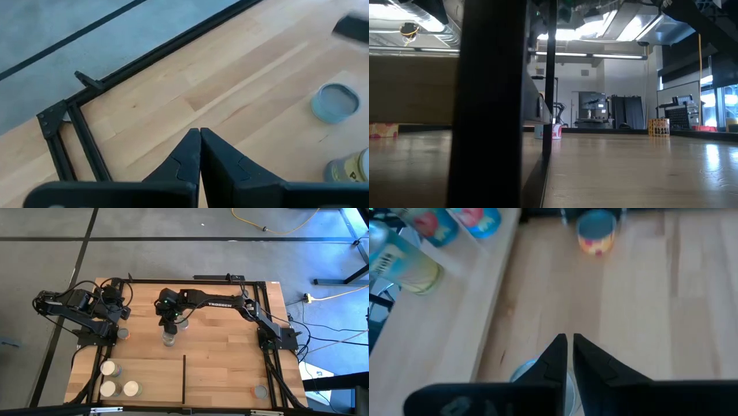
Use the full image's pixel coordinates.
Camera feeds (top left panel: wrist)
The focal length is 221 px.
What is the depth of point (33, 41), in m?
1.79
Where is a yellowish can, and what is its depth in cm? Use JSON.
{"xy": [361, 166], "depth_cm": 26.6}
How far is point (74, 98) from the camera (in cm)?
45.1
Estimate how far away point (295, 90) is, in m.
0.42
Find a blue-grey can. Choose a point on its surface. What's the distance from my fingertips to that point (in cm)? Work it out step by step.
Where the fingertips would meet: pixel (197, 138), depth ≈ 11.0 cm
Blue-grey can: pixel (335, 102), depth ≈ 37.8 cm
Ahead = object depth - fingertip depth = 37.8 - 11.0 = 26.8 cm
Right of the fingertips ≈ 26.4 cm
Down from the fingertips ≈ -1.4 cm
Total distance = √(ahead² + right² + down²) = √(26.8² + 26.4² + (-1.4)²) = 37.6 cm
